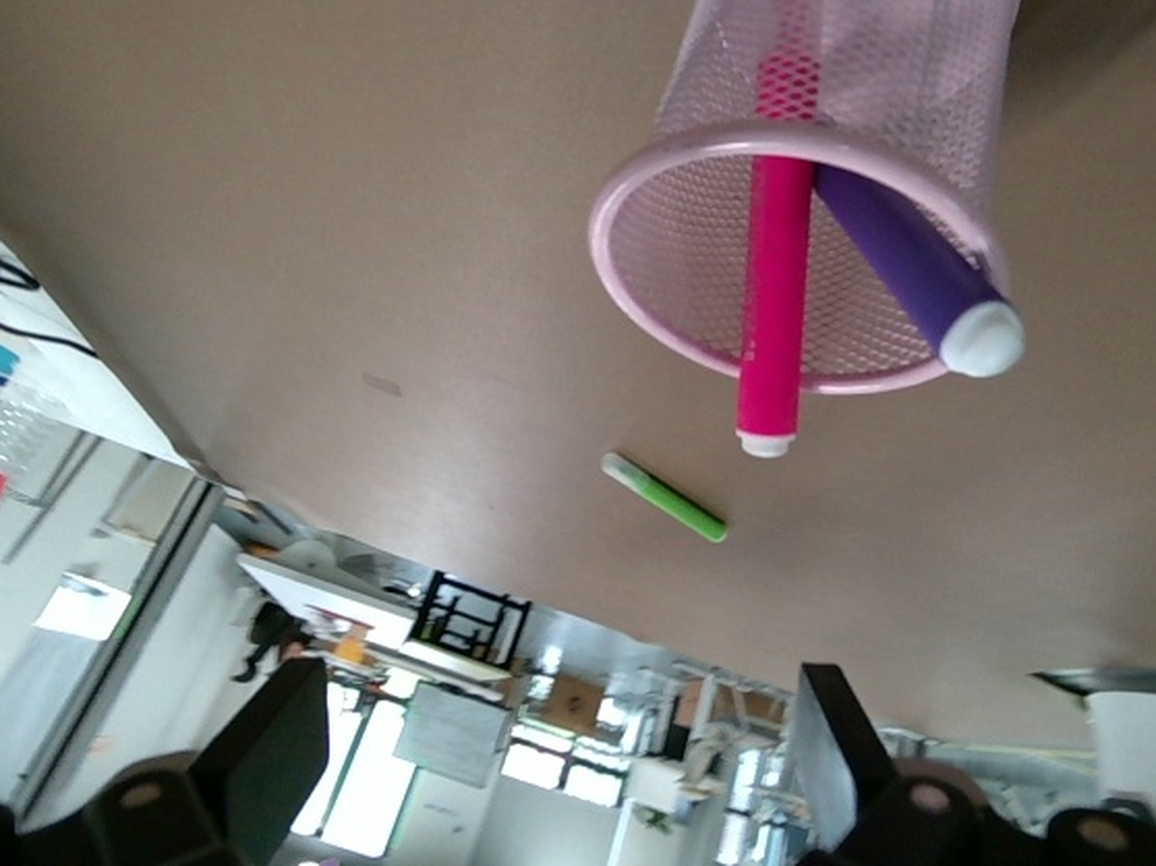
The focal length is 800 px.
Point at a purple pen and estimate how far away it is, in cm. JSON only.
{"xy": [910, 262], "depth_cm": 14.5}
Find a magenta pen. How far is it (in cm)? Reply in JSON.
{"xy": [777, 241], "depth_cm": 16.4}
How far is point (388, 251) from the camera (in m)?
0.409
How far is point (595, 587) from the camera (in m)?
0.988
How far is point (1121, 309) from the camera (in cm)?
28.6
